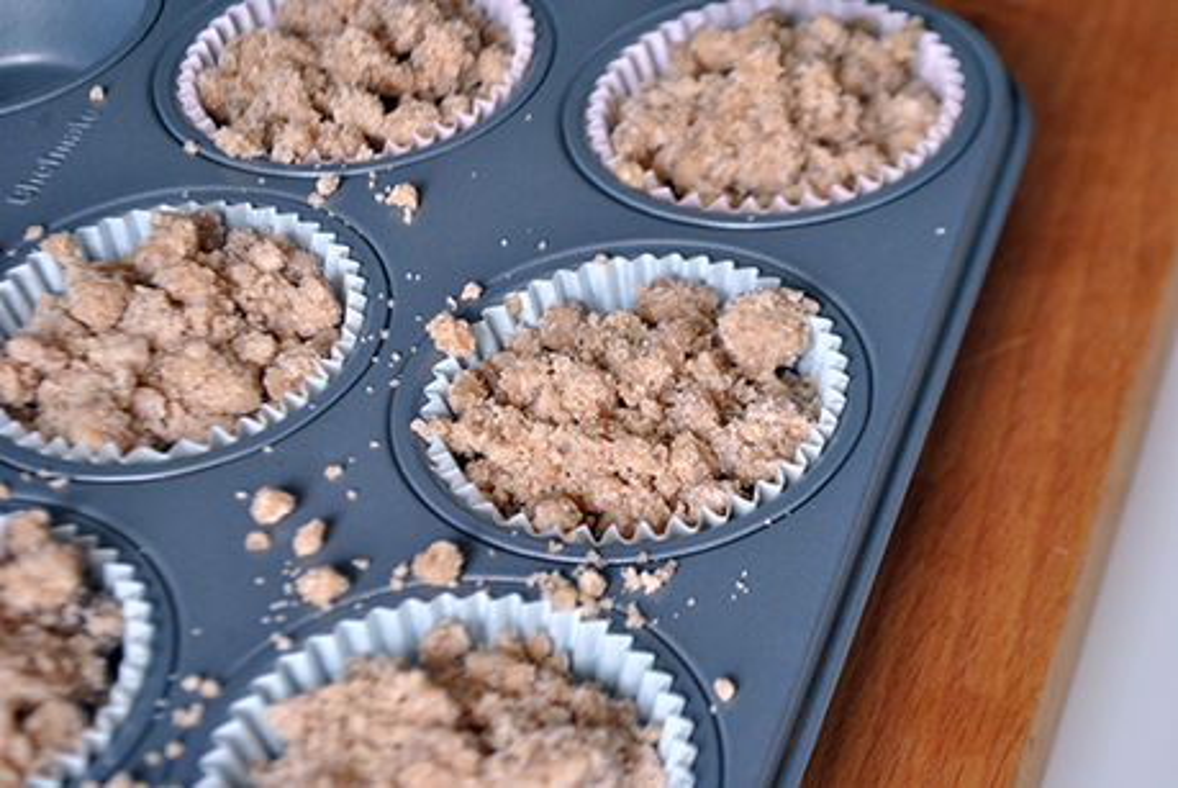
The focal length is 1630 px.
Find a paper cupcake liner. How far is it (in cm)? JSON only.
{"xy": [622, 296], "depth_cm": 26.7}
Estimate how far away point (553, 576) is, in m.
0.224
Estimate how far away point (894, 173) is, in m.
0.271
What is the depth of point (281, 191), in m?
0.274
